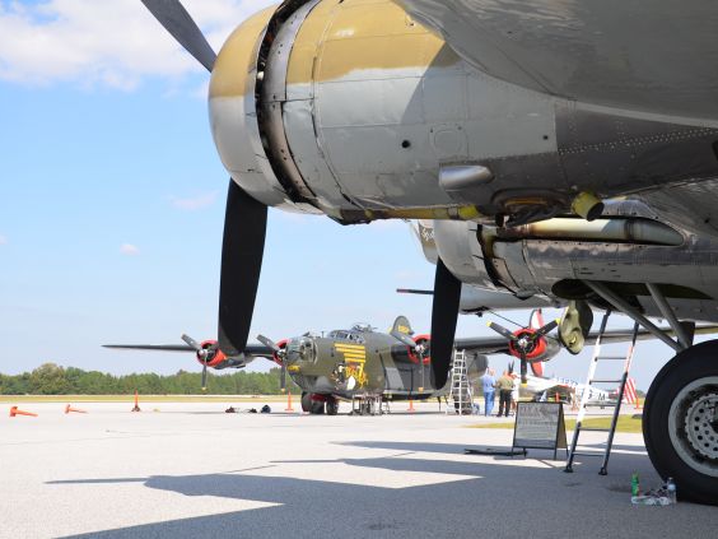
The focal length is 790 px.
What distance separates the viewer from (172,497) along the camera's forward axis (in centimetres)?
691

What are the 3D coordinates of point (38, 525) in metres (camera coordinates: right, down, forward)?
(-2.23, 1.78, 5.54)

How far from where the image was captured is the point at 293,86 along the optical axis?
480 cm

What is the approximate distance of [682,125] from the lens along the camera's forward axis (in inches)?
147

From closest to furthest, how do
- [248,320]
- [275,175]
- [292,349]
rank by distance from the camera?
[275,175], [248,320], [292,349]

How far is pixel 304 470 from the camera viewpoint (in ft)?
30.4

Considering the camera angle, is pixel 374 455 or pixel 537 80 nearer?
pixel 537 80

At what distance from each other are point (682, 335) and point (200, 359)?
2821cm

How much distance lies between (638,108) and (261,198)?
2627 millimetres

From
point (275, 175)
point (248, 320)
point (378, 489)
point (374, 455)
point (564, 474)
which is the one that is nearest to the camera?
point (275, 175)

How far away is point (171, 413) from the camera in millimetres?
28857

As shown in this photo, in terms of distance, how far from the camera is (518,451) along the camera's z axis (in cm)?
1201

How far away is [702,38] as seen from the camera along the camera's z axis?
9.66 feet

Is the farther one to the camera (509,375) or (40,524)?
(509,375)

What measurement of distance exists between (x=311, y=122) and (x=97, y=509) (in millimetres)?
3623

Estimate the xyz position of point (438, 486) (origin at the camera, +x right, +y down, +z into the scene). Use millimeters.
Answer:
(793, 2156, 7905)

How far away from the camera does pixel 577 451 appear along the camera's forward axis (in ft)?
40.4

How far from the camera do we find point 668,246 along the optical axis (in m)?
7.34

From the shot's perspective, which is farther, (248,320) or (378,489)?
(378,489)

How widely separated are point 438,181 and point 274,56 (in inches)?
54.1

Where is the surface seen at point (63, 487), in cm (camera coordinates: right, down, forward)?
(-282, 207, 758)

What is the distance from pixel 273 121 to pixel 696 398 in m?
4.58

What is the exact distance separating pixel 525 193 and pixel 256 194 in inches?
75.5
